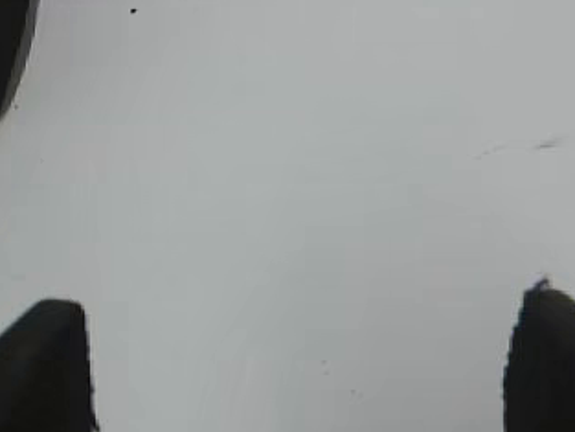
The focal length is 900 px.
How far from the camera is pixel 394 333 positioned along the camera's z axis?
0.34 m

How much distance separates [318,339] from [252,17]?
0.17 meters

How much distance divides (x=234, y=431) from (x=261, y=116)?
0.14 metres

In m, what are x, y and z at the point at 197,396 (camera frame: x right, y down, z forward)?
(-0.033, 0.066, 0.333)

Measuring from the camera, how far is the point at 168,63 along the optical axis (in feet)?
1.40

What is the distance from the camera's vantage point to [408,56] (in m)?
0.41

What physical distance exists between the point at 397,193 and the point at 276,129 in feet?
0.21

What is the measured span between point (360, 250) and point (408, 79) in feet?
0.30

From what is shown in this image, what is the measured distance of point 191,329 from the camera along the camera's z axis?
13.73 inches

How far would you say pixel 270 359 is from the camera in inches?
13.32

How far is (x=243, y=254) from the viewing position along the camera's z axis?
364 mm

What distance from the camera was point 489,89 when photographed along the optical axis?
39.4 centimetres

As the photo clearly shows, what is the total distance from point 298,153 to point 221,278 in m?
0.07

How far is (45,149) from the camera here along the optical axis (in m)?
0.41

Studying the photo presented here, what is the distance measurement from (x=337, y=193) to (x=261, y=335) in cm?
7.0

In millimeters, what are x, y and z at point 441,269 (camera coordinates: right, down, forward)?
(60, 21, 351)

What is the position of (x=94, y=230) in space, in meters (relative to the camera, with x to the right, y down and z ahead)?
(-0.080, 0.006, 0.379)

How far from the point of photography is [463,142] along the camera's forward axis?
15.03 inches
